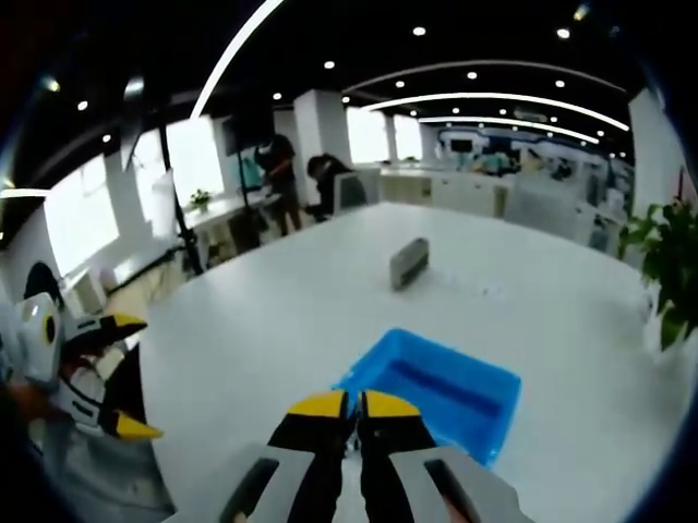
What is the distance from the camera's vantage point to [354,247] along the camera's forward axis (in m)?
0.651

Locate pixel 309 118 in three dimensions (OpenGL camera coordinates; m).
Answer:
(-0.734, 2.717, -3.212)

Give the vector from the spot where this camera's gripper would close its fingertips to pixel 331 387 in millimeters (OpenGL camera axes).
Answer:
(-31, -77, -141)

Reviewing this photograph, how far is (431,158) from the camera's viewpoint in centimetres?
526.5

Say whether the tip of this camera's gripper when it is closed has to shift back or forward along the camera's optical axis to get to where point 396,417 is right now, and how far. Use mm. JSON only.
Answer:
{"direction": "back", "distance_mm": 49}

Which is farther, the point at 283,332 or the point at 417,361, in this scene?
the point at 283,332

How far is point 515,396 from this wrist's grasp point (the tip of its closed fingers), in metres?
0.168

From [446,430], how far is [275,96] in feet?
15.060

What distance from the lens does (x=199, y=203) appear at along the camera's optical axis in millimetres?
2374

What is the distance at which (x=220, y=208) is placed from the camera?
2183mm

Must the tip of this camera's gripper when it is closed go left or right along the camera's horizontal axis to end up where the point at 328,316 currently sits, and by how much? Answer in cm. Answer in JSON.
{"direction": "left", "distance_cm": 4.4}

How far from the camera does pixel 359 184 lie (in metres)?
1.709

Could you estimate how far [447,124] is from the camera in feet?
15.520

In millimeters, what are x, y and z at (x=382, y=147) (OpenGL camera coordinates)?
(749, 3245, -5090)

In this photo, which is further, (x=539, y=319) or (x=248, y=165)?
(x=248, y=165)

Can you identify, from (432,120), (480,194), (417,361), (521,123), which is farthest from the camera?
(432,120)

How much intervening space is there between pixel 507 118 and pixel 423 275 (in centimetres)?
598.6

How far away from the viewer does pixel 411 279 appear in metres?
0.455

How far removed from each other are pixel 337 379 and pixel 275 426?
10.1 centimetres

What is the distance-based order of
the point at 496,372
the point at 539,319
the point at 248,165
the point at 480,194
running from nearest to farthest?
the point at 496,372, the point at 539,319, the point at 248,165, the point at 480,194

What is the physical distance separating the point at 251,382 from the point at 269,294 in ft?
0.760

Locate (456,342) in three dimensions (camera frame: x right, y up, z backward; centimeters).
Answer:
(15.2, -9.6, -30.5)

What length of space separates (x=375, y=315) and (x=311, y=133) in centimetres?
397.5

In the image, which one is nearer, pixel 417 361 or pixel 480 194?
pixel 417 361

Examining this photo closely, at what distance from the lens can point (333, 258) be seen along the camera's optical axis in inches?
23.51

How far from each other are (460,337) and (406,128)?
6.275 meters

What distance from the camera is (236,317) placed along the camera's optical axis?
0.412m
